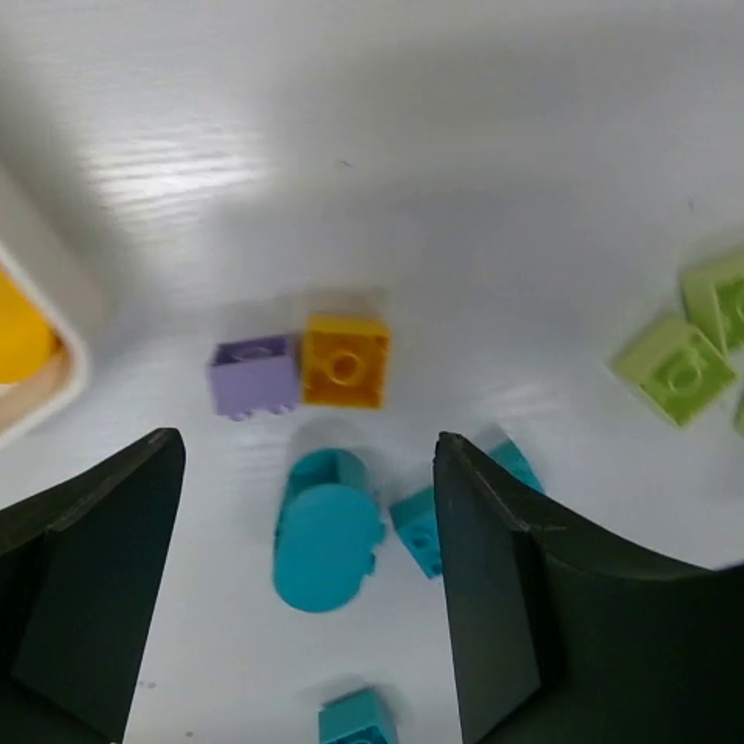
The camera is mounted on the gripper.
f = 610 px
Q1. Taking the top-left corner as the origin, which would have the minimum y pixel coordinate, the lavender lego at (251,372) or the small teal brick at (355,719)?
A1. the lavender lego

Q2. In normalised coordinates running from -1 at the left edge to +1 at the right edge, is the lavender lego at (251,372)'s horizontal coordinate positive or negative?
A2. negative

